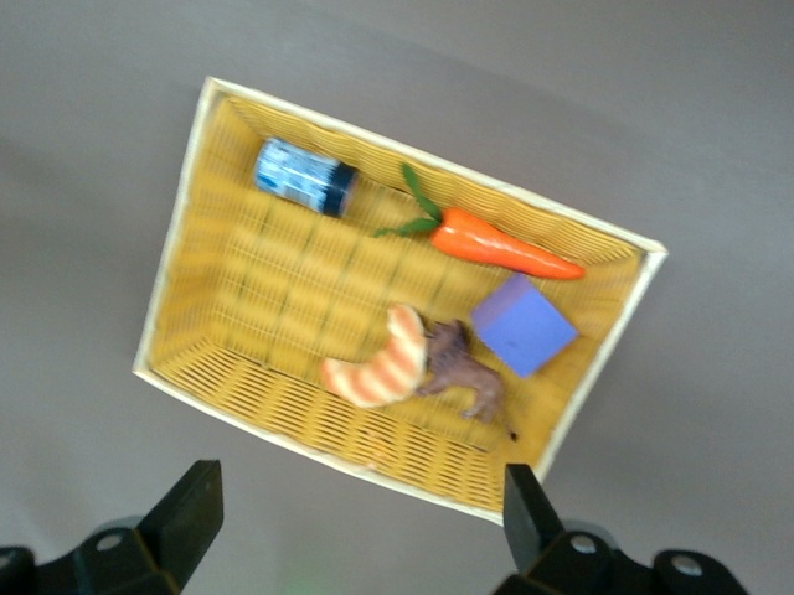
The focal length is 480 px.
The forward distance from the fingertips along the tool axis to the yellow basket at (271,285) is 32 centimeters.
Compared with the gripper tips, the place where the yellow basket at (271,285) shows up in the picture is higher.
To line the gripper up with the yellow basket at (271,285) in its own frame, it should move 11 centimeters to the left and 4 centimeters up.
